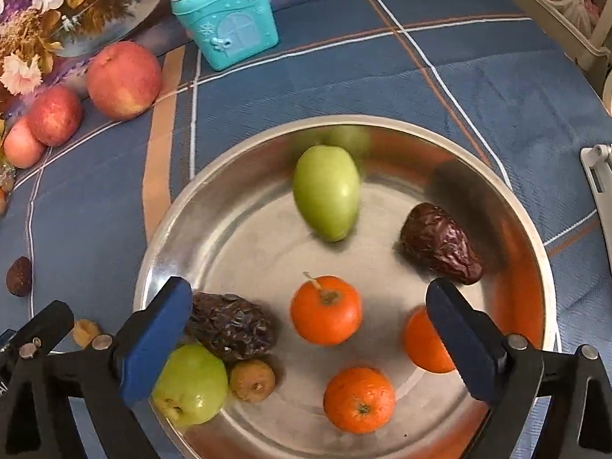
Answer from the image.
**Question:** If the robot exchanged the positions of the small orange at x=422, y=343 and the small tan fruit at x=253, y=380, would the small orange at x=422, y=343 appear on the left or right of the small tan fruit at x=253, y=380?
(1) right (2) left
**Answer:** 2

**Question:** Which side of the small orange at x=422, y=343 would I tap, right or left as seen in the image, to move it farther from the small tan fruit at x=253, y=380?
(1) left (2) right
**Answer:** 1

